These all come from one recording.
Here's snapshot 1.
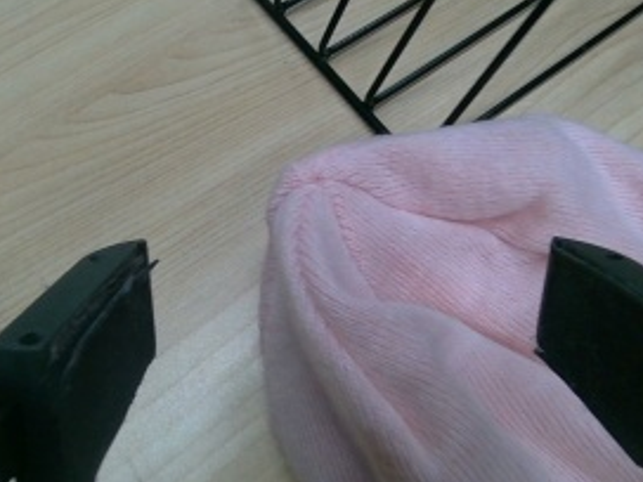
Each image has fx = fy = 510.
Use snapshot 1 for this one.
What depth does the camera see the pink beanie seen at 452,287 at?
15.1cm.
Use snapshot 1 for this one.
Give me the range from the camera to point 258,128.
20.8cm.
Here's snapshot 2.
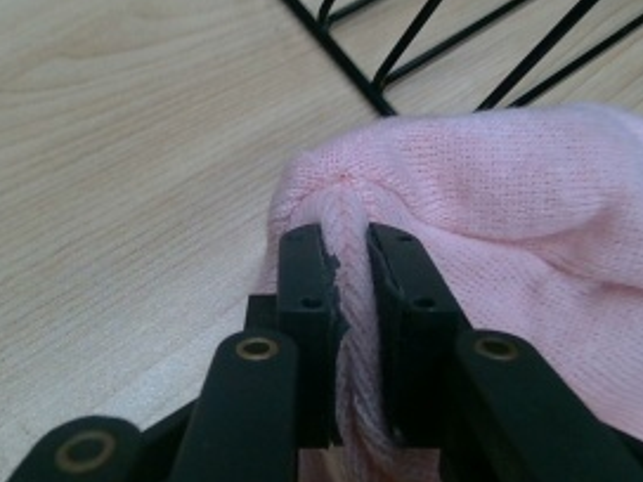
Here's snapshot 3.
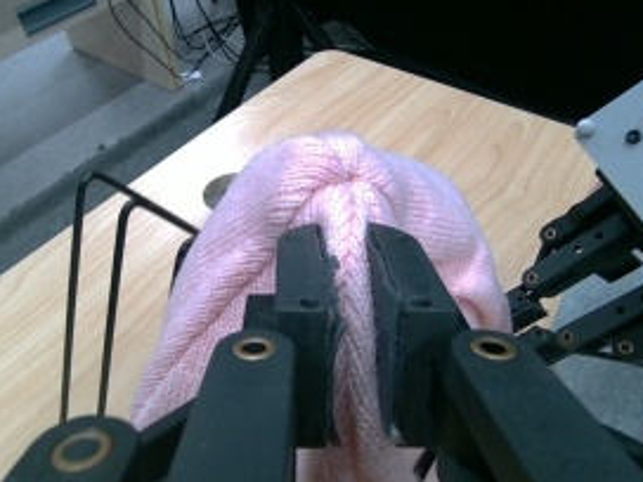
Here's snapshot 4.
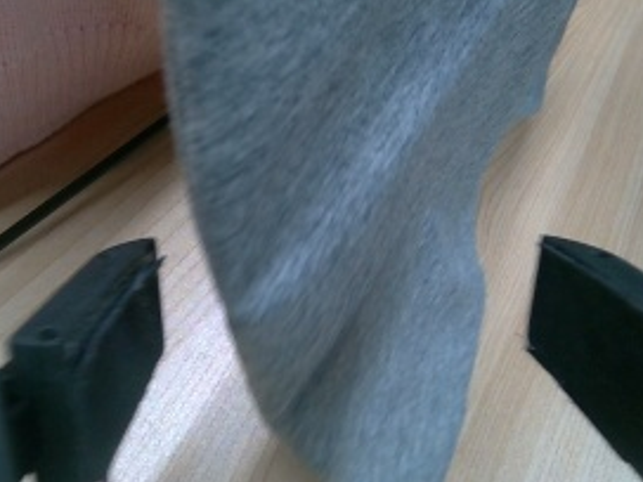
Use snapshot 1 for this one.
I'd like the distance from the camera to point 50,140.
20.1cm.
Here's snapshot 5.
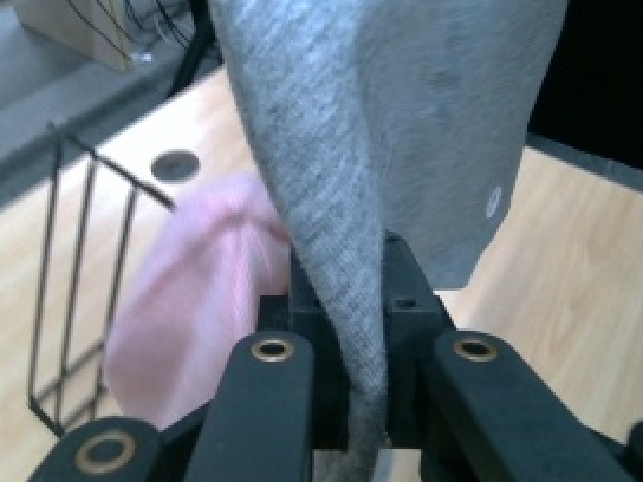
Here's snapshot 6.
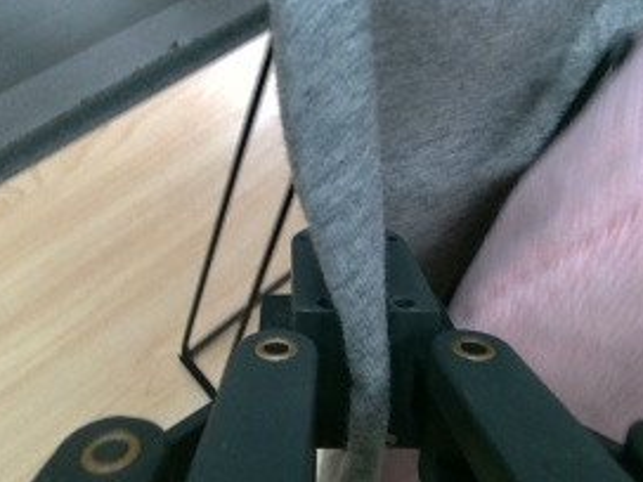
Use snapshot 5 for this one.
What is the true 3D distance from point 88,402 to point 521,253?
37.2cm.
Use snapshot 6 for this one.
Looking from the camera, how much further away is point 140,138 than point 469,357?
27.8cm.
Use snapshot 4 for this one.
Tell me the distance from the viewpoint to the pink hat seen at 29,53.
15.2cm.
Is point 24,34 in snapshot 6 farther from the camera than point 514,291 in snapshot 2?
Yes.
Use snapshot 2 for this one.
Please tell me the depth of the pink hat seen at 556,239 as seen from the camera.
11.1cm.
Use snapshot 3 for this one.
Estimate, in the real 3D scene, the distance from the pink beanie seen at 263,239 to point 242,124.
41.0cm.
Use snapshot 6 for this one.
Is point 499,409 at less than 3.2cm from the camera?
No.
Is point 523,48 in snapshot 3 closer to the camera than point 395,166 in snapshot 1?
No.
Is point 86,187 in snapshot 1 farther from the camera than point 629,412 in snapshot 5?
No.
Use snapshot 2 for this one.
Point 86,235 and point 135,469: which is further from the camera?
Point 86,235.
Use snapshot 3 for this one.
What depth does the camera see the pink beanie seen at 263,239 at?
12.1cm.
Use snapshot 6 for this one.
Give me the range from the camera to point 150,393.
24.4cm.
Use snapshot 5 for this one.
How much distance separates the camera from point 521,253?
46.4cm.
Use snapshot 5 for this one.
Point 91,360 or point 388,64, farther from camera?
Point 91,360.
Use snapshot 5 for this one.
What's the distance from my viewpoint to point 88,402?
35.0cm.
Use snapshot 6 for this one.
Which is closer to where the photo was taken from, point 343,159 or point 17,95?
Point 343,159.
